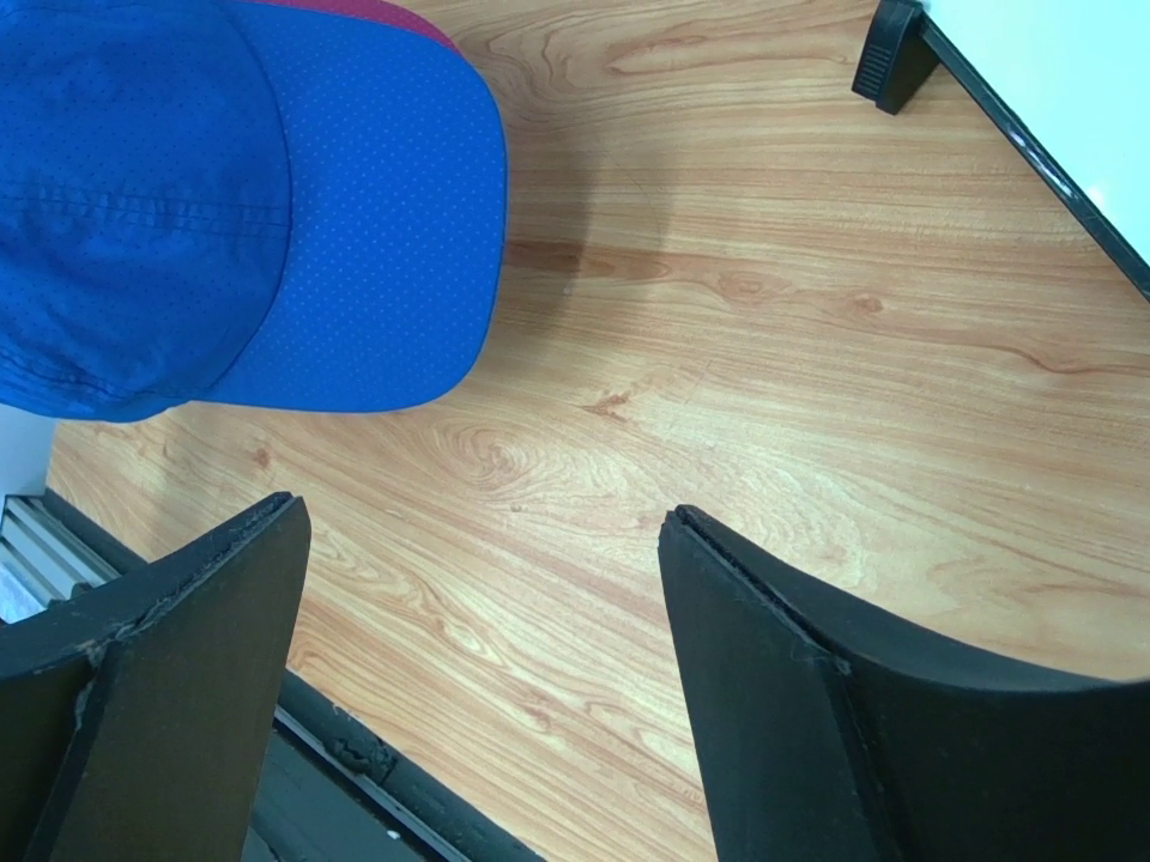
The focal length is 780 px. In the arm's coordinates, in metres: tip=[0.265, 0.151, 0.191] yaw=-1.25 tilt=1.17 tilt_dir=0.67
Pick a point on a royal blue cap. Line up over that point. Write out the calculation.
Royal blue cap: pixel (85, 198)
Spot straight below the gripper: (790, 531)
Error right in the picture ≈ -0.156 m
Error up in the picture ≈ 0.110 m
Picture right, in the arm's axes = (cos(yaw), sin(yaw)) = (cos(-1.25), sin(-1.25)) = (0.315, -0.949)
Picture up, in the arm's axes = (-sin(yaw), cos(yaw)) = (0.949, 0.315)
Move = error right × picture right + error up × picture up = -0.156 × (0.315, -0.949) + 0.110 × (0.949, 0.315) = (0.055, 0.183) m
Target = tip + move = (0.265, 0.151) + (0.055, 0.183) = (0.320, 0.334) m
Length of the move = √(0.055² + 0.183²) = 0.191 m
Already lined up (within 0.02 m)? 0.191 ≥ 0.02, so no
